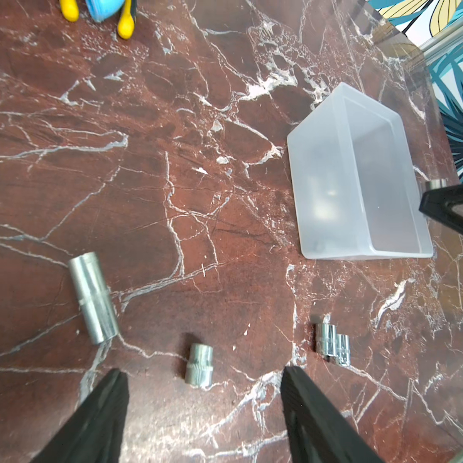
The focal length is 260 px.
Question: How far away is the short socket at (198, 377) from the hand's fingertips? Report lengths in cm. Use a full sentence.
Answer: Measured from the fingertips, the short socket at (198, 377) is 8.2 centimetres away.

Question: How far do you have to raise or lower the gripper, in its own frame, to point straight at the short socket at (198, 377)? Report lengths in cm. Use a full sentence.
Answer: The up/down offset of the short socket at (198, 377) from the tool axis, in the gripper frame, is 6.7 centimetres down.

